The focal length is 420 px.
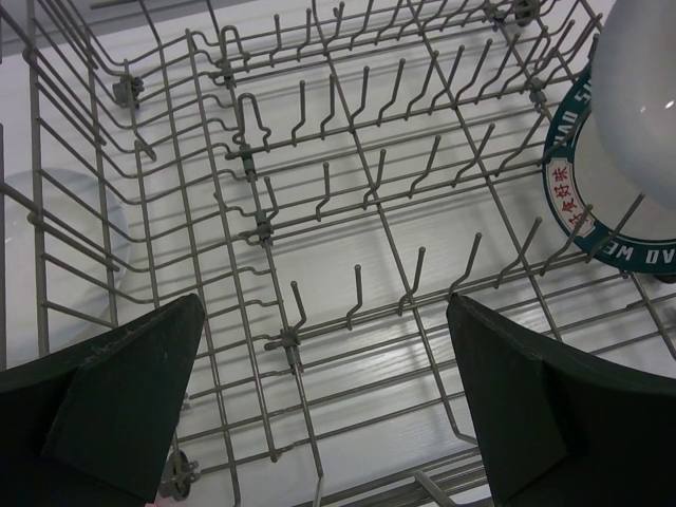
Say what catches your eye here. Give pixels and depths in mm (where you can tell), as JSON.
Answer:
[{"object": "held white plate", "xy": [639, 85]}, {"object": "teal-rimmed plate", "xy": [574, 201], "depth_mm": 374}]

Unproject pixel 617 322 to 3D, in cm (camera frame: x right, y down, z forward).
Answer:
(25.1, 6.2, 37.3)

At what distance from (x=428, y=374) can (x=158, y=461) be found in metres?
0.274

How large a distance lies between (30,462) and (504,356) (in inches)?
3.85

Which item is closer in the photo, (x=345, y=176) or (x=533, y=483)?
(x=533, y=483)

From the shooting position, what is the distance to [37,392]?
7.0 centimetres

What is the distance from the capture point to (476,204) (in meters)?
0.405

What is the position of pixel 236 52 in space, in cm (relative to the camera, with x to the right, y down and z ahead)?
(-11.8, -22.6, 46.0)

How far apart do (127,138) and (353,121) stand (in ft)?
0.781

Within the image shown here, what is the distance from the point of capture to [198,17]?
1.598ft

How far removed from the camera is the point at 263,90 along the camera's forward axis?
1.462ft

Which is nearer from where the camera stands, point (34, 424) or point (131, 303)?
point (34, 424)

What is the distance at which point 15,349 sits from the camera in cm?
35.5

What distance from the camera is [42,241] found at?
24.7 cm

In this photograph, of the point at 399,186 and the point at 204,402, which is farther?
the point at 399,186

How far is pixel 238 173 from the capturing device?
410 mm

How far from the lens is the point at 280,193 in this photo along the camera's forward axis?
0.404 metres

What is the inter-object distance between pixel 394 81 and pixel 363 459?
377 mm
